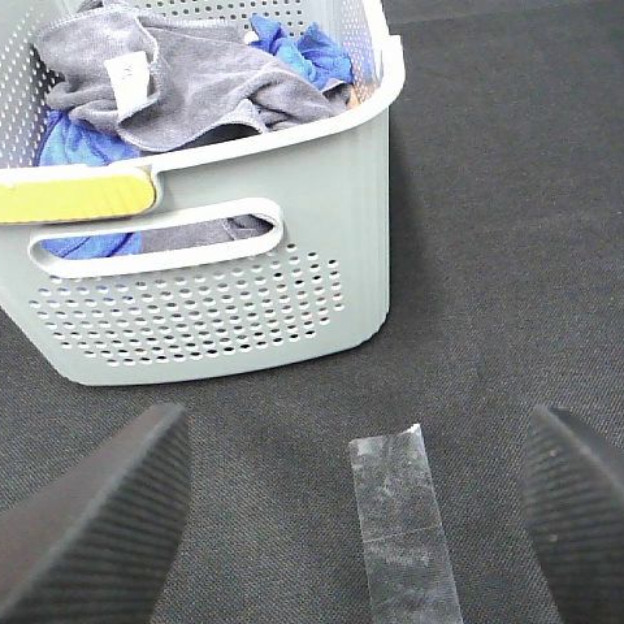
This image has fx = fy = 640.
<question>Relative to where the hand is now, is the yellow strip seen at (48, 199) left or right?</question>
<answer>Left for the yellow strip seen at (48, 199).</answer>
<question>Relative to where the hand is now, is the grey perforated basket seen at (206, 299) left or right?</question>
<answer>Left for the grey perforated basket seen at (206, 299).</answer>
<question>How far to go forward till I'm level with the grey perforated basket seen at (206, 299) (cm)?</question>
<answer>22.2 centimetres in the pointing direction.</answer>
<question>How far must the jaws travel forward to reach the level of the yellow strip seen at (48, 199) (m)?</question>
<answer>Something like 0.160 metres.</answer>
